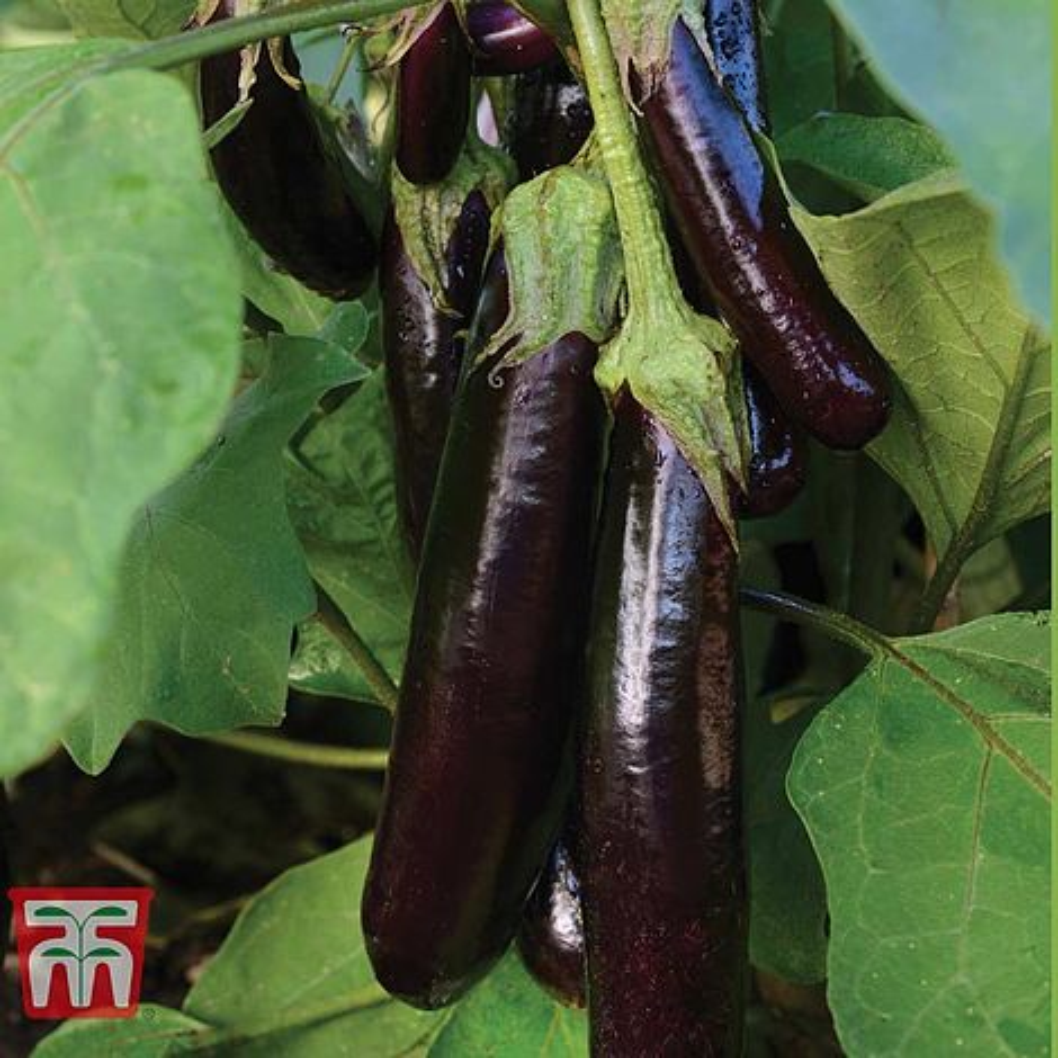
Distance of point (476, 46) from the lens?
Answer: ~759 millimetres
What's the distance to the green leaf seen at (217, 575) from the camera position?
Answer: ~780 millimetres
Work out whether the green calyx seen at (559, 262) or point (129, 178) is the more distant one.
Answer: the green calyx seen at (559, 262)
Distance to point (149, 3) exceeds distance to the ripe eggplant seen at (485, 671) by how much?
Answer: ~214 millimetres
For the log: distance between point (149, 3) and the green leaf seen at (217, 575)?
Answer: ~233 millimetres
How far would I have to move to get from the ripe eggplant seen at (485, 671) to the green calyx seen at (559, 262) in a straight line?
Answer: ~100 millimetres
